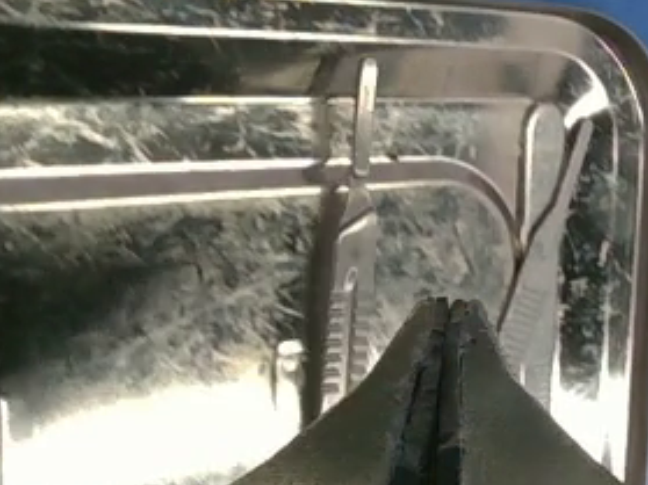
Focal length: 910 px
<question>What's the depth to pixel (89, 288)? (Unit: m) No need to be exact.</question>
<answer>It's about 0.17 metres away.</answer>
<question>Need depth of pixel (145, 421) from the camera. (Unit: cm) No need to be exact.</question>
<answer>Somewhere near 18 centimetres.</answer>
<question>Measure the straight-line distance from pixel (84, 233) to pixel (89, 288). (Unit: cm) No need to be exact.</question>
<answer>Straight line: 1 centimetre.</answer>
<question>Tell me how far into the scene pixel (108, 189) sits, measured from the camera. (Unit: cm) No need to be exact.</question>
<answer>17 centimetres from the camera.</answer>
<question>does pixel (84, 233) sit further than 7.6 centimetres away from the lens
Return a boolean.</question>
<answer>true</answer>
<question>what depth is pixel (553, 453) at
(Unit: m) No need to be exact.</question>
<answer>Roughly 0.08 metres from the viewpoint.</answer>
